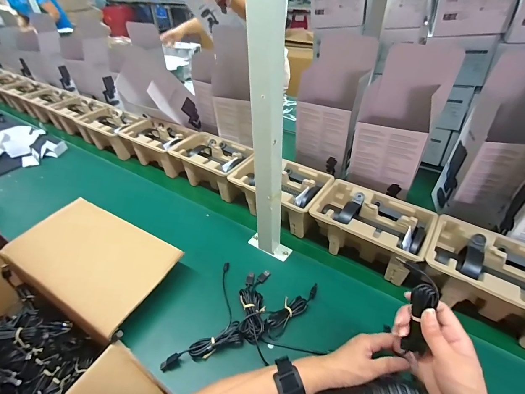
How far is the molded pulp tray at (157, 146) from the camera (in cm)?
91.9
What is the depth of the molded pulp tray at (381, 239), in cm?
61.4
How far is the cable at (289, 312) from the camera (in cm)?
52.5
